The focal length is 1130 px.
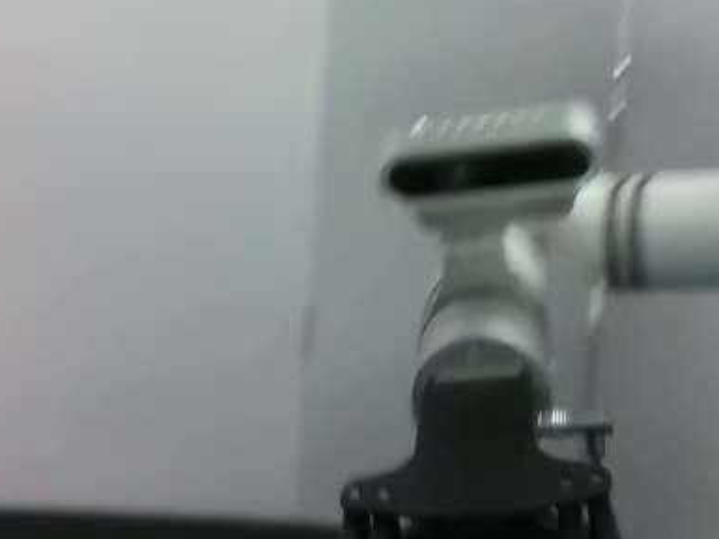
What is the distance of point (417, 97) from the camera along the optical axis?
1360 millimetres

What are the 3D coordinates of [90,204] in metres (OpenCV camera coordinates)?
(-0.193, -0.047, 0.820)

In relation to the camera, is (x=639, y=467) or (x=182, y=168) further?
(x=639, y=467)

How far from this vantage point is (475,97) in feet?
4.454

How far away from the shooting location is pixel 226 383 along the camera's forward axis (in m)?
0.847

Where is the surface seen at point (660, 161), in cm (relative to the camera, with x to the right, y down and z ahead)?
(36.6, -13.2, 137.4)

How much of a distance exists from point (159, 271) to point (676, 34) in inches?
30.70

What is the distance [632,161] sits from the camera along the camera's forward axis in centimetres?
137.9

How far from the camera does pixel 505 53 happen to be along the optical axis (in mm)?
1347

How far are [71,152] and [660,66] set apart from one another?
2.602ft

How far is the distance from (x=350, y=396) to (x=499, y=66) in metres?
0.437

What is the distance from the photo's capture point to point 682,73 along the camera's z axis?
134.9 centimetres

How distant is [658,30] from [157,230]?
2.493 ft

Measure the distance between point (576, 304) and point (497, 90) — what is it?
0.285m

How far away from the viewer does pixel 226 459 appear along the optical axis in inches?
33.71

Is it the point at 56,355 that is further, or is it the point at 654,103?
the point at 654,103

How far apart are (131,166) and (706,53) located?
802mm

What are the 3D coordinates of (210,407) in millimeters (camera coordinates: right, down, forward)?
(-110, 102, 849)

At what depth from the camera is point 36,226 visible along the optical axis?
0.821 m

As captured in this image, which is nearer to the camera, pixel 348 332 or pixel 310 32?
pixel 310 32

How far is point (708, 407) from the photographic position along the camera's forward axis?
141.0cm
